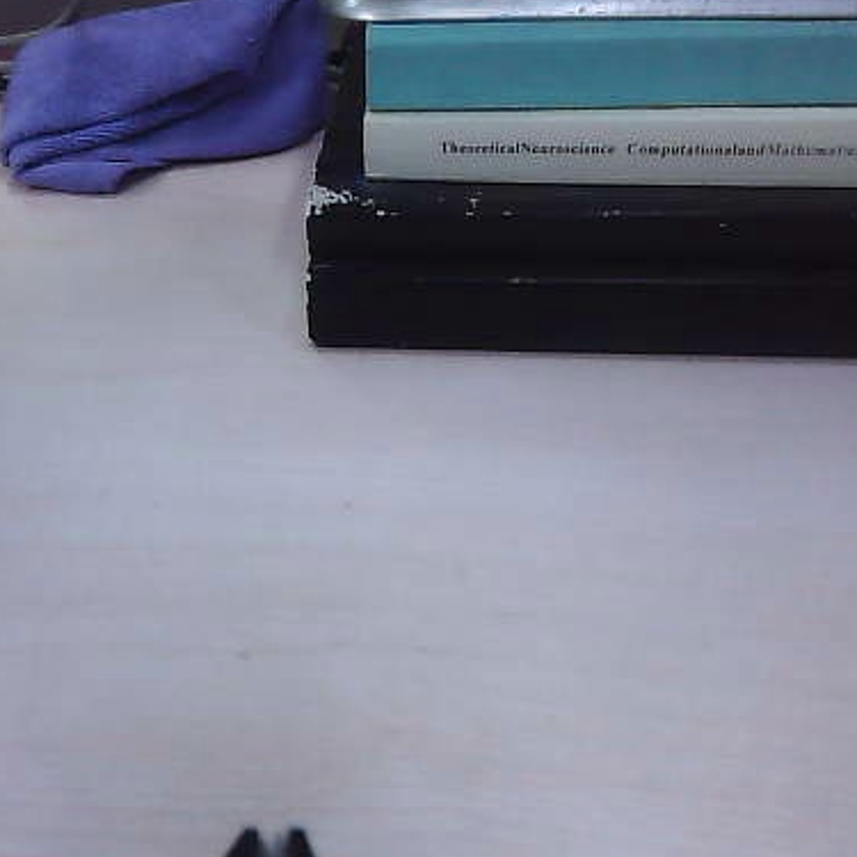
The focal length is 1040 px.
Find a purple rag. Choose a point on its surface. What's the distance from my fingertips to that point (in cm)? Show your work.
Where the fingertips would meet: pixel (270, 842), depth ≈ 9.6 cm
Purple rag: pixel (213, 76), depth ≈ 48.6 cm
Ahead = object depth − fingertip depth = 48.6 − 9.6 = 39.0 cm
Right of the fingertips ≈ -6.3 cm
Down from the fingertips ≈ -20.6 cm
Straight-line distance = √(ahead² + right² + down²) = √(39.0² + (-6.3)² + (-20.6)²) = 44.6 cm
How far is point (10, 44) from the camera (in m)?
0.580
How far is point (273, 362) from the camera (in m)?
0.364
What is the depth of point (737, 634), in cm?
26.1
